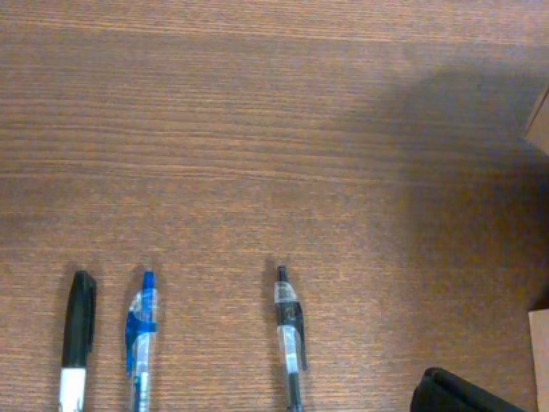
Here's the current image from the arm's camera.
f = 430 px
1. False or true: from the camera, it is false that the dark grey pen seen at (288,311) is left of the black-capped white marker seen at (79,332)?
true
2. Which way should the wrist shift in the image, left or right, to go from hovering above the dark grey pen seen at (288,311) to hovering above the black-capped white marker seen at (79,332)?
left
